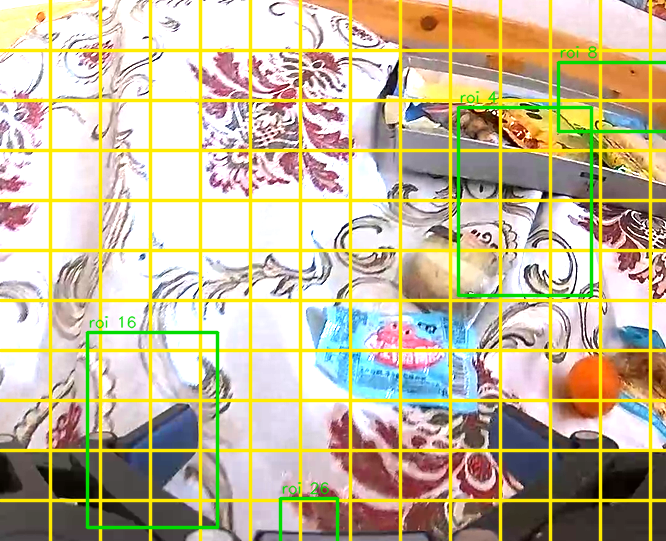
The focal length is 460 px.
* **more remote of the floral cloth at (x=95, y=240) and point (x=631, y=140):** point (x=631, y=140)
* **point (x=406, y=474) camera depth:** 19 cm
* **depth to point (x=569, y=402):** 24 cm
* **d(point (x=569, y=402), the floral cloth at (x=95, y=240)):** 29 cm
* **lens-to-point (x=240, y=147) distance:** 32 cm
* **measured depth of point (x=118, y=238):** 21 cm
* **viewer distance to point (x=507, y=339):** 26 cm
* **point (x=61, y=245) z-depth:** 24 cm
